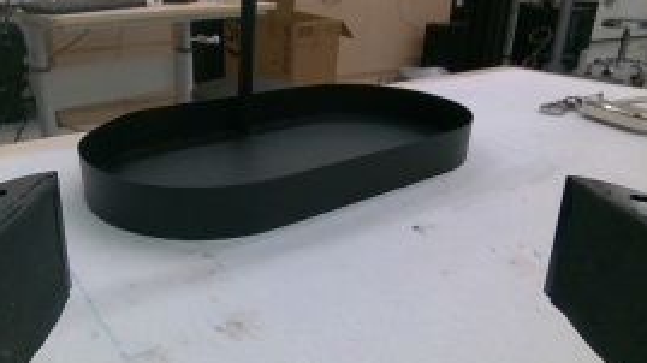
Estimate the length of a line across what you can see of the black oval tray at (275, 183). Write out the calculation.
True size: about 25.6 cm
Opposite edges: (85, 188), (471, 131)
Size in the image = sqrt((471 - 85)^2 + (188 - 131)^2) = 390 px
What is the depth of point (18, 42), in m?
2.34
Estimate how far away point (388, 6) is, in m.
3.13
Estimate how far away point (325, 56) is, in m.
2.38
